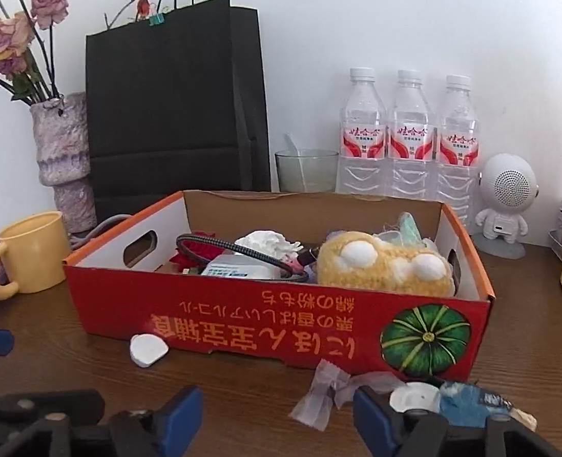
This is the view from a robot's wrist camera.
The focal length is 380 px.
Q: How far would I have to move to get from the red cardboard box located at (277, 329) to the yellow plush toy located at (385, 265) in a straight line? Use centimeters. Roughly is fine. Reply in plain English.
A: The vector from the red cardboard box located at (277, 329) to the yellow plush toy located at (385, 265) has a length of 9 cm.
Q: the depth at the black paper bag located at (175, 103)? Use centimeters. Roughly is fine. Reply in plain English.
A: In camera coordinates, the black paper bag located at (175, 103) has a depth of 46 cm.
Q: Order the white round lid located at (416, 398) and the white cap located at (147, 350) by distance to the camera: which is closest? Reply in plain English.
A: When the white round lid located at (416, 398) and the white cap located at (147, 350) are compared by distance to the camera, the closer is the white round lid.
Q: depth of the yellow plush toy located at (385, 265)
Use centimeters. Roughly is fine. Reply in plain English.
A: The image puts the yellow plush toy located at (385, 265) at a depth of 26 cm.
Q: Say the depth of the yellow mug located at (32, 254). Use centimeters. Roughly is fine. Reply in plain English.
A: The z-distance from the camera to the yellow mug located at (32, 254) is 38 cm.
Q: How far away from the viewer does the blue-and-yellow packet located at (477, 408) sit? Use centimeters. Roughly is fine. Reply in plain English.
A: The depth of the blue-and-yellow packet located at (477, 408) is 17 cm.
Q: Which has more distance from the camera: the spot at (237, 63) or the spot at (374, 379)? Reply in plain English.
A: Looking at the spot at (374, 379) and the spot at (237, 63), the one further back is the spot at (237, 63).
